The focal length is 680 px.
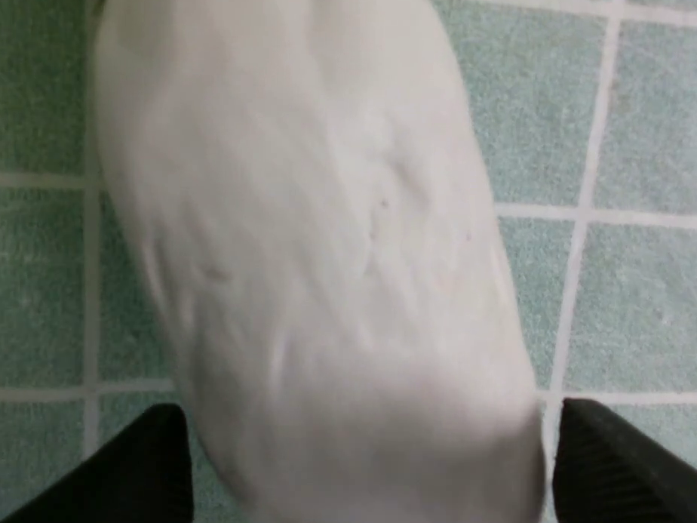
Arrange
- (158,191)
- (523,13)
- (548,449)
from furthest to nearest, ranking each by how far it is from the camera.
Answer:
(548,449), (523,13), (158,191)

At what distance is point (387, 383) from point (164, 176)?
1.70 inches

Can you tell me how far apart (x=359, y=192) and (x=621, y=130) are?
0.214ft

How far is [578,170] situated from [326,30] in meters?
0.06

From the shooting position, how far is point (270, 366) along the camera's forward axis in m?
0.10

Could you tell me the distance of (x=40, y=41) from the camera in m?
0.11

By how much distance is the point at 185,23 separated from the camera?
0.09 m

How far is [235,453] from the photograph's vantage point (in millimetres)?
100

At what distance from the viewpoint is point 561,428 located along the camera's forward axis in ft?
0.38

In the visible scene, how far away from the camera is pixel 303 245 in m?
0.10

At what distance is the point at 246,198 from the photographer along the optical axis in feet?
0.31

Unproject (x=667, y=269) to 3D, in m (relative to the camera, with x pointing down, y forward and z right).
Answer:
(0.002, 0.143, 0.067)

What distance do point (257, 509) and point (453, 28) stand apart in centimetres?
8.9

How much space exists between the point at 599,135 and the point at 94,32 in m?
0.09

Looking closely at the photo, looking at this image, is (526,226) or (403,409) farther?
(526,226)

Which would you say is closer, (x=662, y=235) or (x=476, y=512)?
(x=476, y=512)

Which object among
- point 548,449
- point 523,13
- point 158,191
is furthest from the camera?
point 548,449

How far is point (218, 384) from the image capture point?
9.8 centimetres

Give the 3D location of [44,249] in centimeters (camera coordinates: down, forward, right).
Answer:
(-0.2, 12.1, -5.3)

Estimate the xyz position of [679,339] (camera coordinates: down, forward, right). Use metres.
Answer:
(0.017, 0.148, 0.071)

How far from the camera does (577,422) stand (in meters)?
0.11

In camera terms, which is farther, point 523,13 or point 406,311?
point 523,13

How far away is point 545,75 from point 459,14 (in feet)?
0.07
